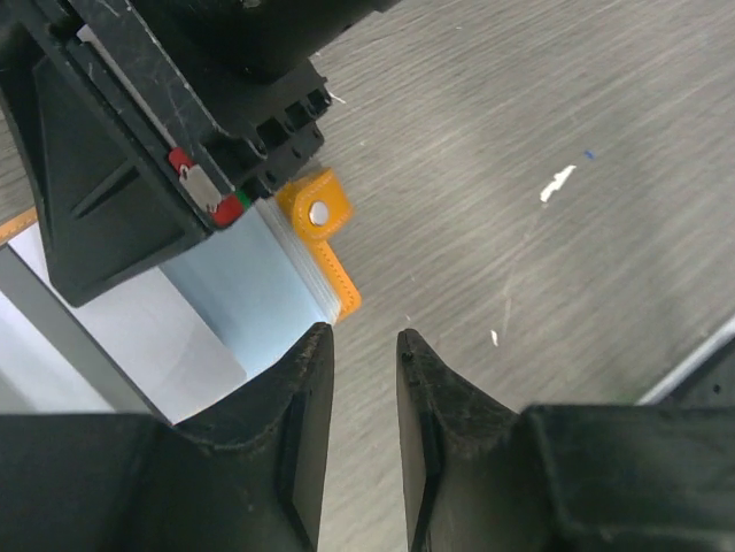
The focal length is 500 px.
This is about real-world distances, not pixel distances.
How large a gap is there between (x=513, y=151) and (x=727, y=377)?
232 millimetres

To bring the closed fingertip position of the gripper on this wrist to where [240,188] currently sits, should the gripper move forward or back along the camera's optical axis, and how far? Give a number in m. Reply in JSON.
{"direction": "back", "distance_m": 0.037}

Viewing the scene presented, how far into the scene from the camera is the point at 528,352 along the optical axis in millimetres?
275

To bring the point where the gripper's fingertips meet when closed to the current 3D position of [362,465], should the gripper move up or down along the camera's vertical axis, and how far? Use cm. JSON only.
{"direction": "down", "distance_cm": 7.4}

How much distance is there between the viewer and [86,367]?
0.18 metres

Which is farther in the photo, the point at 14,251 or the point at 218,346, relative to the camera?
the point at 218,346

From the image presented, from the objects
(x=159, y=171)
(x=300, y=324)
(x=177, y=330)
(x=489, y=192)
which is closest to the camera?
(x=159, y=171)

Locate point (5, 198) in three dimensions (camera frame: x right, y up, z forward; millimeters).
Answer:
(-126, 27, 172)

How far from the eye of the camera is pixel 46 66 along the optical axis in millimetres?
120

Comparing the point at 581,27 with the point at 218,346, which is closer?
the point at 218,346

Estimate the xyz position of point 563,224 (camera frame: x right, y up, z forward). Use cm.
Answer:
(10.8, 2.8, 27.4)

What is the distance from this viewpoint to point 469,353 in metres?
0.26

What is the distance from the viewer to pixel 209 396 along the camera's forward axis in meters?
0.20

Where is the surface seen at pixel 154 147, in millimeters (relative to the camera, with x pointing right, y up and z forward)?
(-47, 28, 109)

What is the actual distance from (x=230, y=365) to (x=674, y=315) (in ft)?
0.93

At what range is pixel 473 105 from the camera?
0.795ft

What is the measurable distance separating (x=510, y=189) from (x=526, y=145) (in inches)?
0.96

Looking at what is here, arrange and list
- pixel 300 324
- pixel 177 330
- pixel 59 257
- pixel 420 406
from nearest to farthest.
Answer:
pixel 420 406
pixel 59 257
pixel 177 330
pixel 300 324

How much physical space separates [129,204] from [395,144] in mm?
129

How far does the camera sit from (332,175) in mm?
208

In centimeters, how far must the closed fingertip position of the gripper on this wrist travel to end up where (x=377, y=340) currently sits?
8.8

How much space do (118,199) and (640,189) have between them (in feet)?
0.93

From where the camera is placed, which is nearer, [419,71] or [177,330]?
[177,330]

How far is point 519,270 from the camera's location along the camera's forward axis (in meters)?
0.27

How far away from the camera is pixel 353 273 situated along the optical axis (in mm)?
228

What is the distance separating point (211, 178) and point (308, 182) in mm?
99

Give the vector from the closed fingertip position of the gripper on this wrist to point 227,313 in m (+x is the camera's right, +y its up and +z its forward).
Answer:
(-0.055, 0.004, 0.052)
